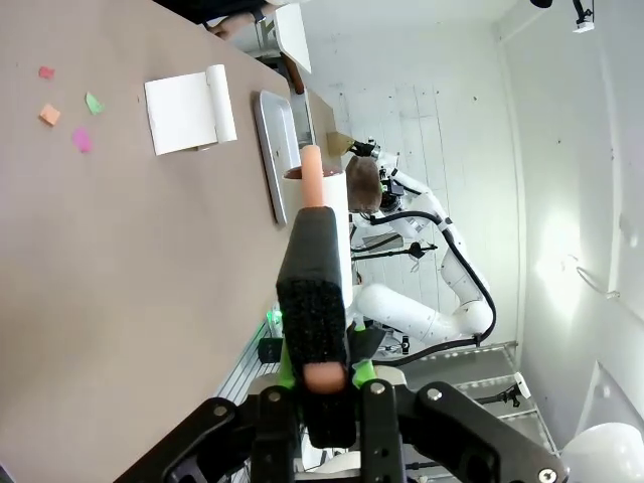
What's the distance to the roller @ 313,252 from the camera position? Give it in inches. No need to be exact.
4 in
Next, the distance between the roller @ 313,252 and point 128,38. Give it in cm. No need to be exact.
45 cm
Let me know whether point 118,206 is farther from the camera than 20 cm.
yes
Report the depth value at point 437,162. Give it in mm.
3771 mm
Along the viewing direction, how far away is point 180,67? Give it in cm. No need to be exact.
49 cm
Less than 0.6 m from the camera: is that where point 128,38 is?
yes
